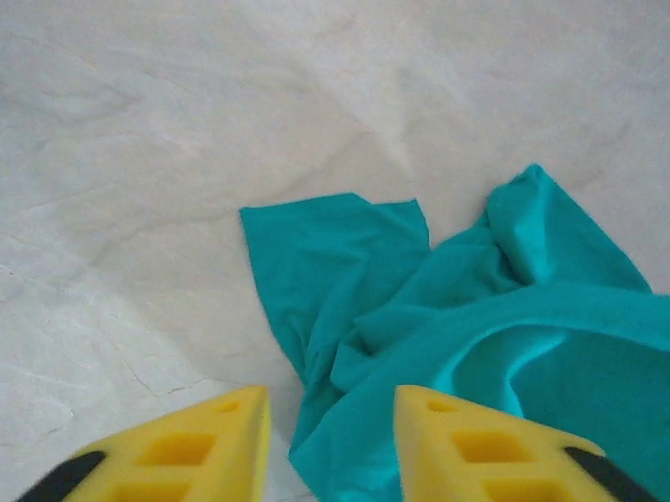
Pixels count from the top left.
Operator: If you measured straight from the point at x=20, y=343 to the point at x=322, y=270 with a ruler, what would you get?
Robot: 20.3 centimetres
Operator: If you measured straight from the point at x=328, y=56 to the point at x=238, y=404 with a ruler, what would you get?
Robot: 39.3 centimetres
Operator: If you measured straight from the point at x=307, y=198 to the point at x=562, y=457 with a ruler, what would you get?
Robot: 29.7 centimetres
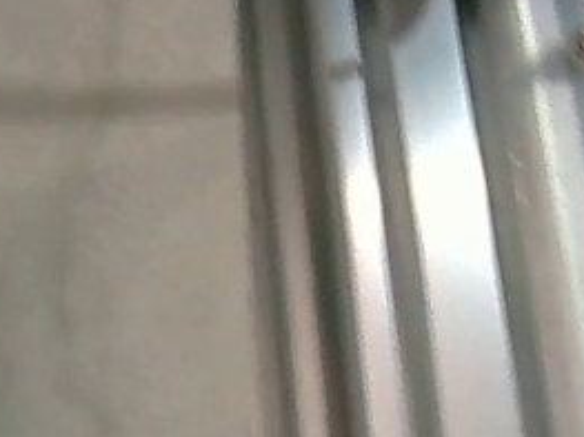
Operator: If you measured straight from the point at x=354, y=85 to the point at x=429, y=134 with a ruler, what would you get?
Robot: 2.4 centimetres
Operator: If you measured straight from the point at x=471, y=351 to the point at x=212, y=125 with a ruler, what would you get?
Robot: 8.6 centimetres
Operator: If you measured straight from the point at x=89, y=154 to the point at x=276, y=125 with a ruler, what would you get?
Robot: 5.0 centimetres
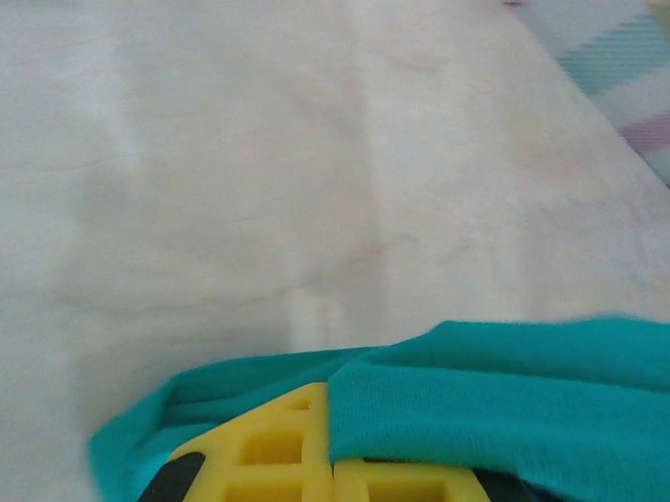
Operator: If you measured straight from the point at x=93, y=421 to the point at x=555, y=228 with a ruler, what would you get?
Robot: 38.1 centimetres
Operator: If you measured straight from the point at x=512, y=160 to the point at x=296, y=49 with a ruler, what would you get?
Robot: 21.4 centimetres
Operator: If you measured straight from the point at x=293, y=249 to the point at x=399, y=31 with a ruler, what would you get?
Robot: 18.0 centimetres
